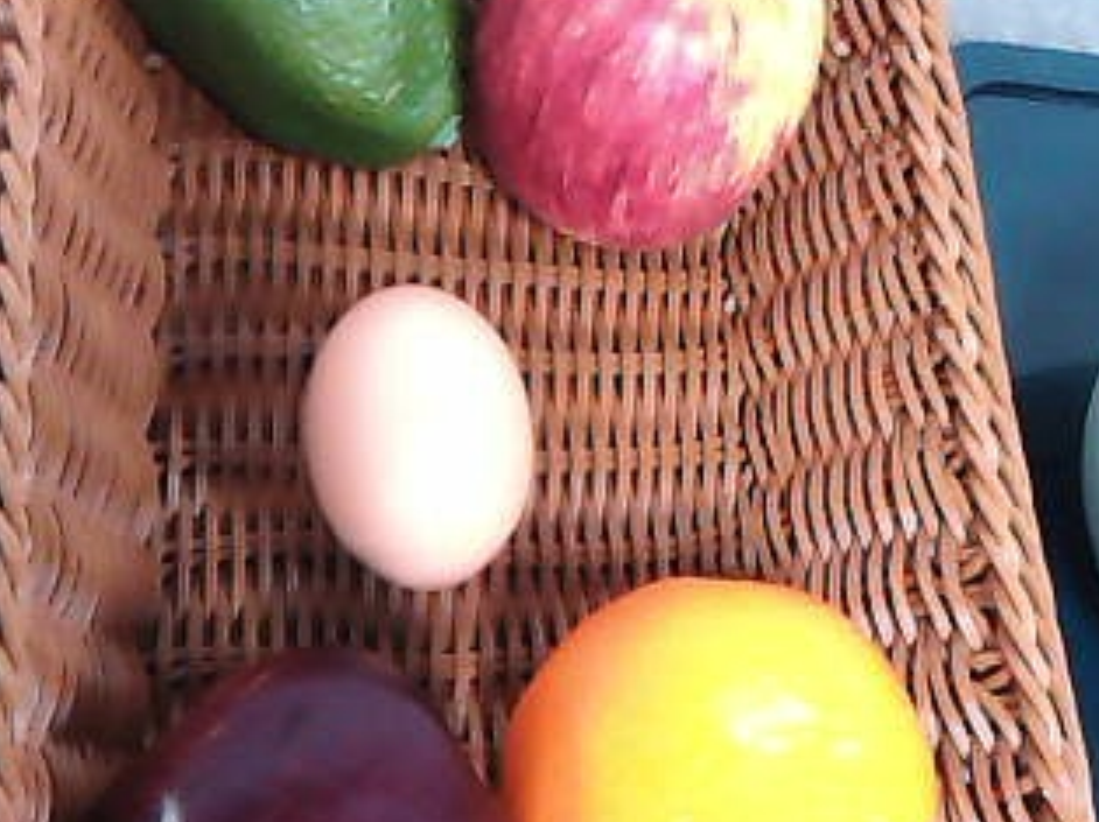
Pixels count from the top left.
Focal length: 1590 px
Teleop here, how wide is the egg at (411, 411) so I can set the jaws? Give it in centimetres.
4.3 cm
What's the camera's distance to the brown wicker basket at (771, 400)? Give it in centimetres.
35.5 cm
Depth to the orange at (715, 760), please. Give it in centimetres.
26.5 cm
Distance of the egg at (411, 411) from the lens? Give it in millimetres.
294 mm
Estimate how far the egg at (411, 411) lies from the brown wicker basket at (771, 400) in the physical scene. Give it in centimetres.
9.6 cm
